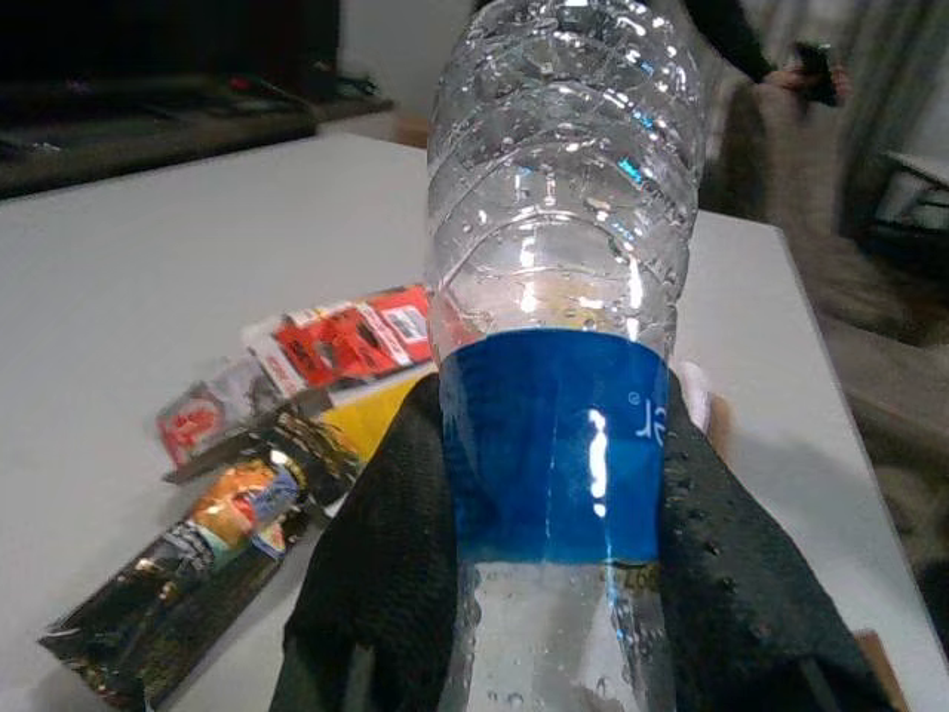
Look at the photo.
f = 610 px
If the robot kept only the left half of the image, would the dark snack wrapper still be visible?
yes
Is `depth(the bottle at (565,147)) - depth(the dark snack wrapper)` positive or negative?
negative
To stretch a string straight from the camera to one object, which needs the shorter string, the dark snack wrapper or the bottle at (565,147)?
the bottle
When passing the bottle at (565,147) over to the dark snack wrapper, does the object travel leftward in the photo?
yes
